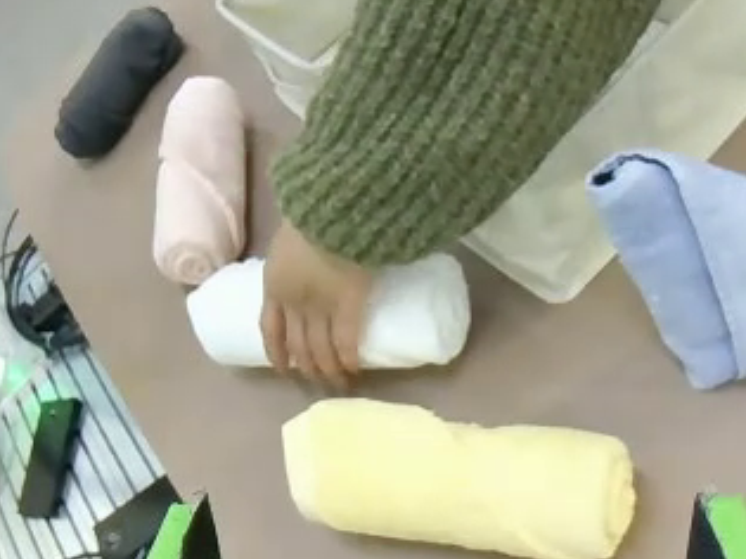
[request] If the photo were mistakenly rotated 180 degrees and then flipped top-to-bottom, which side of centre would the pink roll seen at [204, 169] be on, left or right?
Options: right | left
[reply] right
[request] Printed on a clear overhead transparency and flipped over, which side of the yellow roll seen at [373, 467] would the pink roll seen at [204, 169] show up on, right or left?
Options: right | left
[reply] right
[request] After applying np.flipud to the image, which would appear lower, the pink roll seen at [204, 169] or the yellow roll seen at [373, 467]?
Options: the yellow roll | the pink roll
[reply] the pink roll
